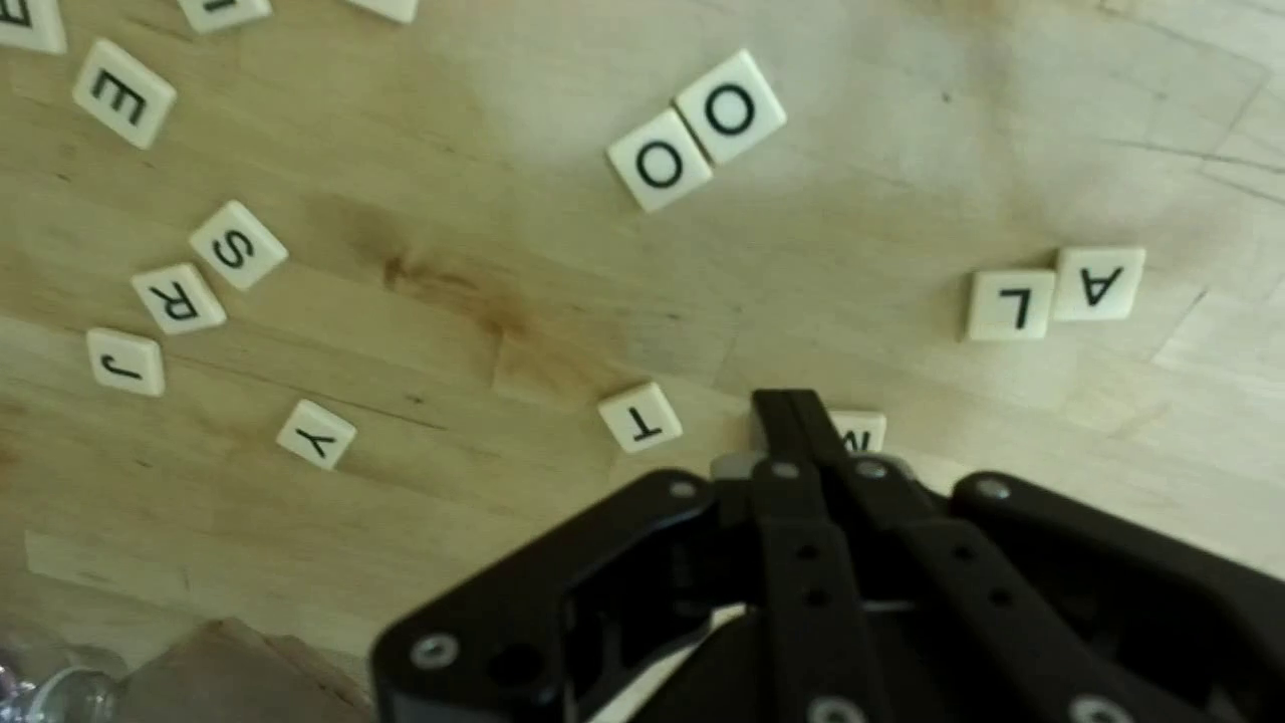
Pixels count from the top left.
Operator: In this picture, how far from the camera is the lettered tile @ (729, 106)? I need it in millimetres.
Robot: Depth: 166 mm.
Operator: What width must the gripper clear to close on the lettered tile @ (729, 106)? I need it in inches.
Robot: Probably around 0.8 in.
